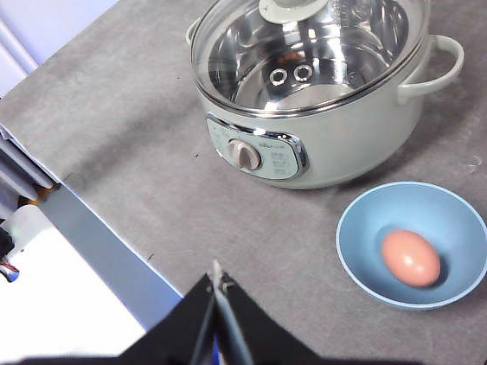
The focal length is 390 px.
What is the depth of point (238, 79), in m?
0.468
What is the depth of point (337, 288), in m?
0.388
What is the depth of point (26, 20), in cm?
130.8
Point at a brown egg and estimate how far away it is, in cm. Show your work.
Pixel: (411, 257)
Opposite edges: (395, 276), (426, 240)
Apparent size = sqrt((426 - 395)^2 + (276 - 240)^2) = 48 px
Actual size ≈ 4.4 cm
Depth = focal length * actual size / apparent size = 390 * 4.4 / 48 = 35.8 cm
